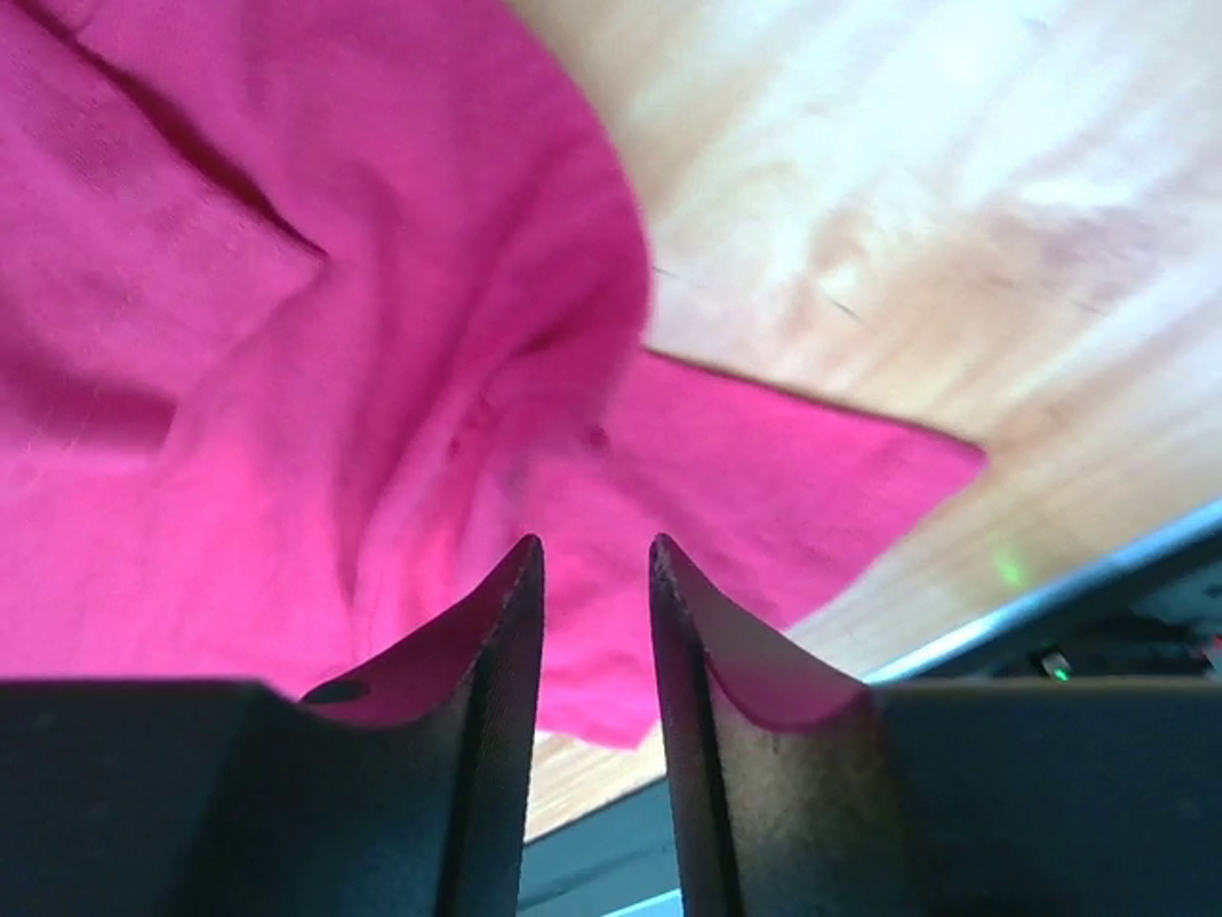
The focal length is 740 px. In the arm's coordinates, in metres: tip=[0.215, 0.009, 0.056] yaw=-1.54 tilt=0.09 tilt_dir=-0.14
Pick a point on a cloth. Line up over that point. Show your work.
Cloth: at (325, 258)
Going straight down, the gripper lands at: (595, 421)
Error right in the image ~ -0.054 m
Error up in the image ~ 0.043 m
Image right, in the arm's axes = (cos(yaw), sin(yaw)) = (cos(-1.54), sin(-1.54)) = (0.031, -1.000)
Image up, in the arm's axes = (-sin(yaw), cos(yaw)) = (1.000, 0.031)
Move = error right * image right + error up * image up = -0.054 * (0.031, -1.000) + 0.043 * (1.000, 0.031) = (0.041, 0.055) m
Target = tip + move = (0.215, 0.009) + (0.041, 0.055) = (0.256, 0.064) m
Length of the move = sqrt(0.041**2 + 0.055**2) = 0.069 m
Already lined up (within 0.02 m)? 0.069 >= 0.02, so no
